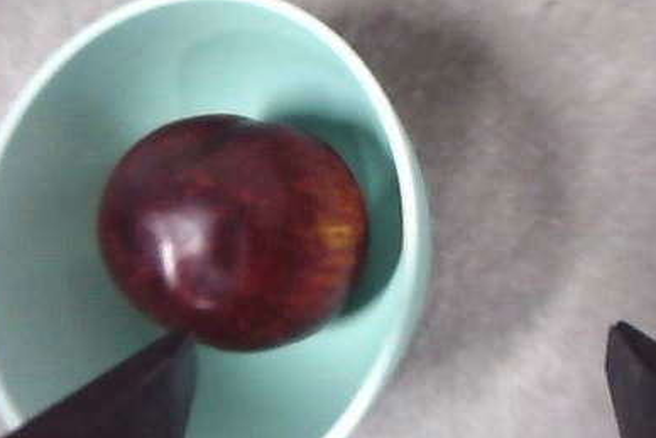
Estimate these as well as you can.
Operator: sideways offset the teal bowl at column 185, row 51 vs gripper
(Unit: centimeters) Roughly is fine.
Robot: Close to 6 cm to the left.
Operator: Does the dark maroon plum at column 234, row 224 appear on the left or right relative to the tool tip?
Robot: From what I can see, left.
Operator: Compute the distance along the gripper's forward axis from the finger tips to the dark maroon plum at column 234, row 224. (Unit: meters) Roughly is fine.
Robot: 0.05 m ahead.
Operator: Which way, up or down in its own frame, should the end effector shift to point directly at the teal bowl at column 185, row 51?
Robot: Go up.
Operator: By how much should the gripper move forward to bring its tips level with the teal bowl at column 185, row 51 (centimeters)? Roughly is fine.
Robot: 10 cm or so.
